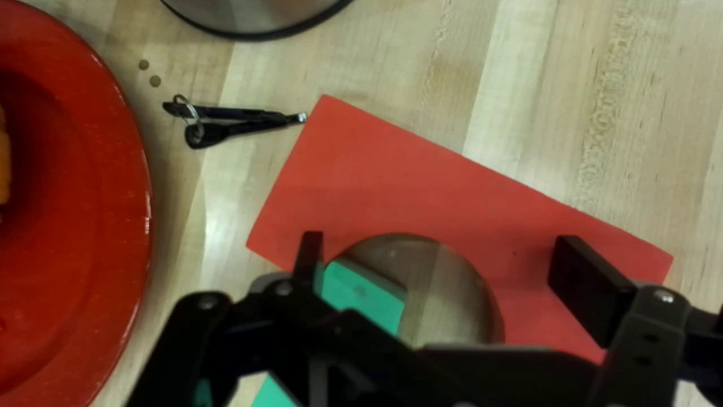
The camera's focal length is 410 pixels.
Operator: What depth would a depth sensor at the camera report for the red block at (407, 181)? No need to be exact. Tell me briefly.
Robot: About 17 cm.
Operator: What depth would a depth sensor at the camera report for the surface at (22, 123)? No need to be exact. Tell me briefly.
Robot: About 24 cm.
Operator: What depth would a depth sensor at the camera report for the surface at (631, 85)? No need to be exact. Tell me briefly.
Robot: About 19 cm.
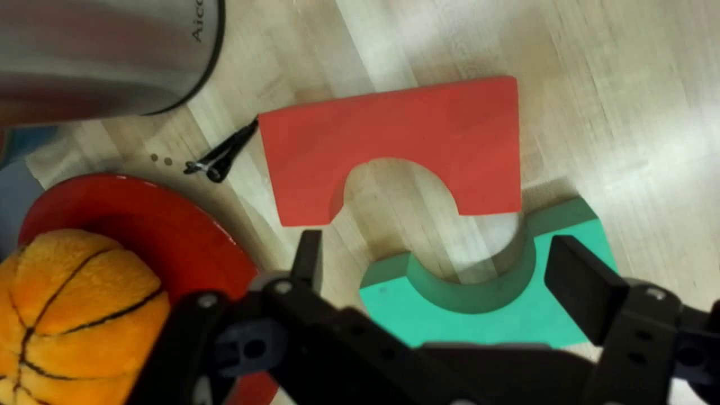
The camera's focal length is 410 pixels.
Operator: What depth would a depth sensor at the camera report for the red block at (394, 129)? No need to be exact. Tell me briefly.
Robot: About 24 cm.
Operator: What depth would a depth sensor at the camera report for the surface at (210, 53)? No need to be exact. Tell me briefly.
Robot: About 28 cm.
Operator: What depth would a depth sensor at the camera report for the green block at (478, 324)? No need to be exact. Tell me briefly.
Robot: About 26 cm.
